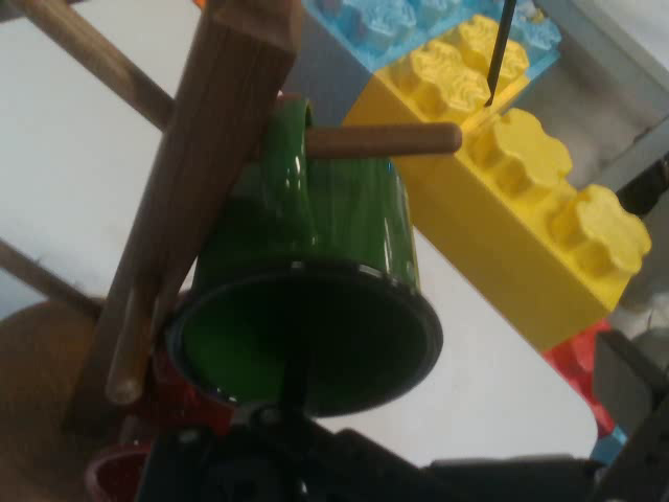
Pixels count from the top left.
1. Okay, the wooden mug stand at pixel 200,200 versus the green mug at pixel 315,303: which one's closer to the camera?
The wooden mug stand
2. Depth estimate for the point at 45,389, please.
34.7cm
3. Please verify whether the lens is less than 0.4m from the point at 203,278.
Yes
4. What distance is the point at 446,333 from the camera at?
52.0cm
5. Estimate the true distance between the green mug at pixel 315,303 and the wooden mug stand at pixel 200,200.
8.0cm
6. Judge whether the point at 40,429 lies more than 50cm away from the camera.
No
